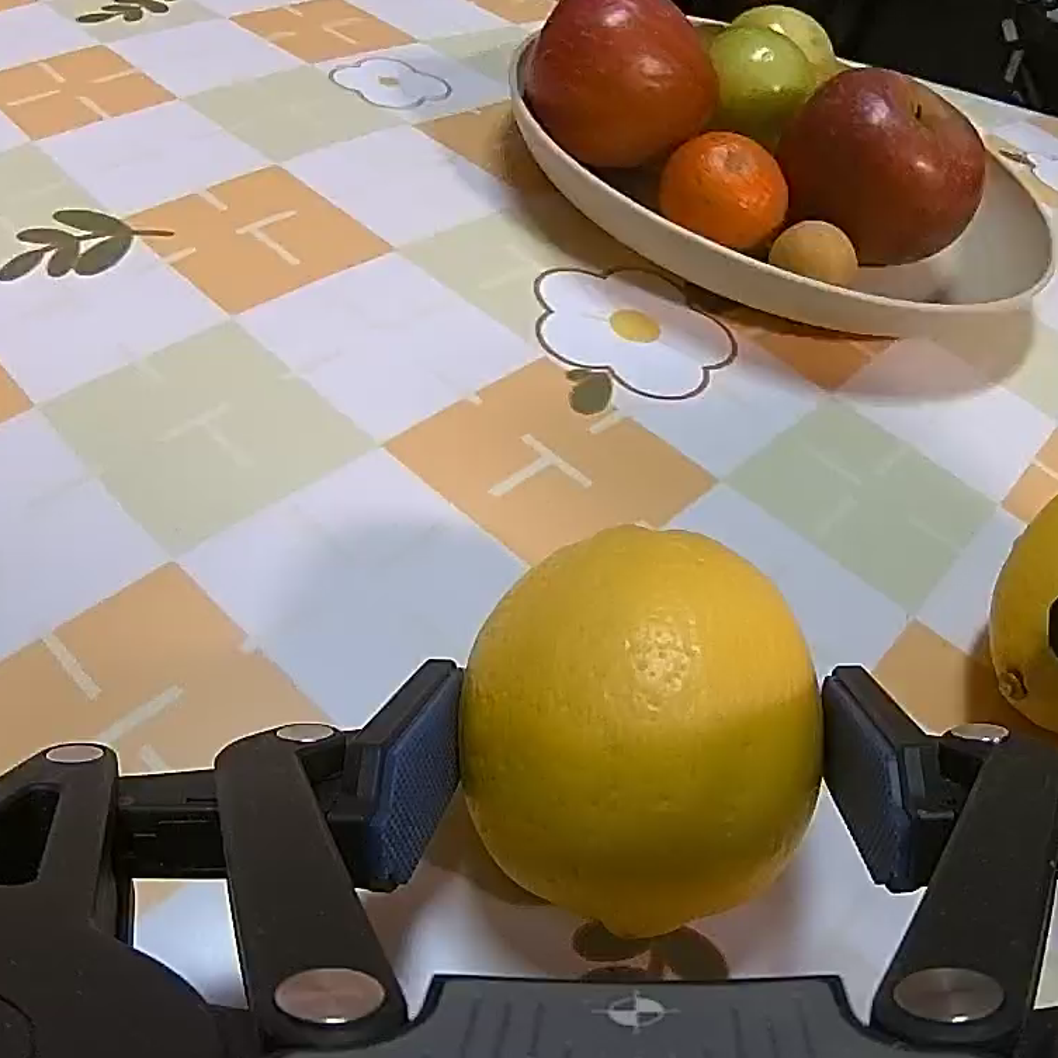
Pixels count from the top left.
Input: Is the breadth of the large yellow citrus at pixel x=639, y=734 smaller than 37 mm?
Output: nope
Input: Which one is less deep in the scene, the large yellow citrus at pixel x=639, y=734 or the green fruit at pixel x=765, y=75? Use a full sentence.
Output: Comparing how far the large yellow citrus at pixel x=639, y=734 and the green fruit at pixel x=765, y=75 are from the camera, the nearer is the large yellow citrus.
